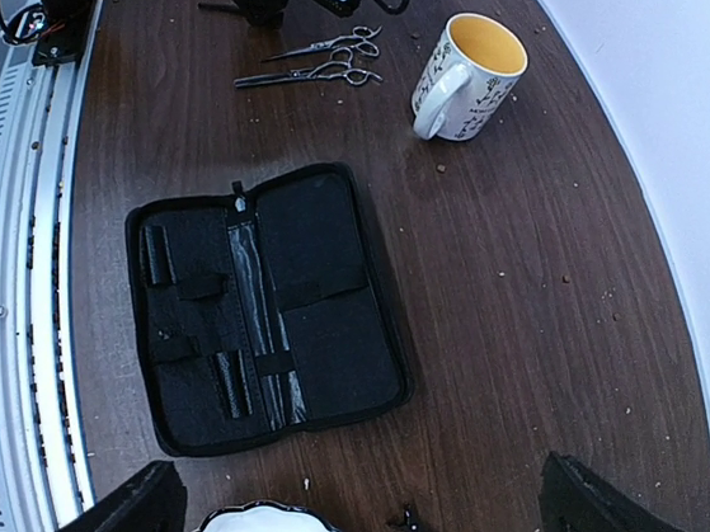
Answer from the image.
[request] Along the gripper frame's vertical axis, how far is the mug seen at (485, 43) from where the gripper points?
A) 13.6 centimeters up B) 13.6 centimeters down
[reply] A) 13.6 centimeters up
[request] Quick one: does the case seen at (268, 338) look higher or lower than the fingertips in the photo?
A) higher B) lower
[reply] A) higher
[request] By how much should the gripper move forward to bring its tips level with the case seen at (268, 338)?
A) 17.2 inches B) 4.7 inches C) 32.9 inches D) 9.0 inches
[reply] D) 9.0 inches
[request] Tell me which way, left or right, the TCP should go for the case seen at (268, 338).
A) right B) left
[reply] B) left
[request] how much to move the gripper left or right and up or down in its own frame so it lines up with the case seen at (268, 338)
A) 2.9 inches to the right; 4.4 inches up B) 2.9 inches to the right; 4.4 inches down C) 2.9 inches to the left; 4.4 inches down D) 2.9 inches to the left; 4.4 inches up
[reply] C) 2.9 inches to the left; 4.4 inches down
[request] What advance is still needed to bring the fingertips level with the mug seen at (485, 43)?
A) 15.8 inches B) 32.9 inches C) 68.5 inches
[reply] A) 15.8 inches
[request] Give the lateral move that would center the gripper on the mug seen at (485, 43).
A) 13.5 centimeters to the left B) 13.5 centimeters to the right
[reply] B) 13.5 centimeters to the right
